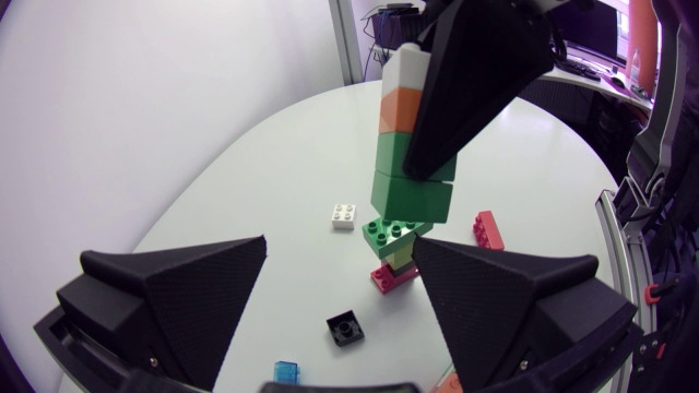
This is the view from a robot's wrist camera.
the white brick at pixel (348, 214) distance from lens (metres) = 0.353
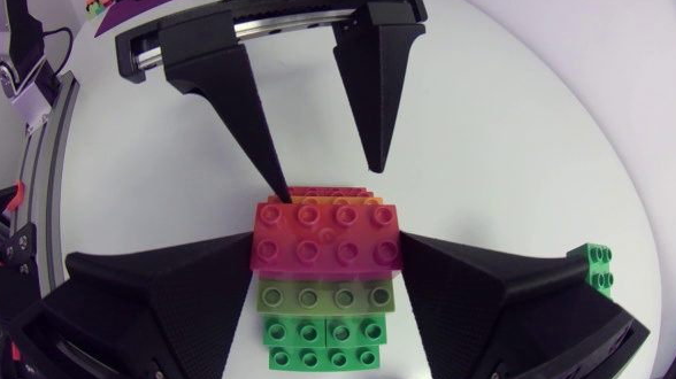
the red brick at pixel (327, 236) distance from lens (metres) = 0.117
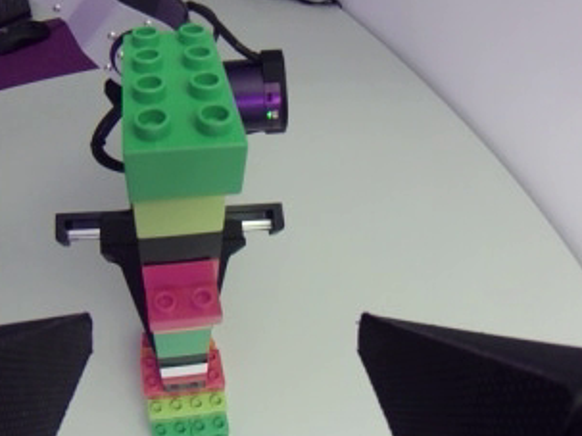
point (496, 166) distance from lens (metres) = 0.677
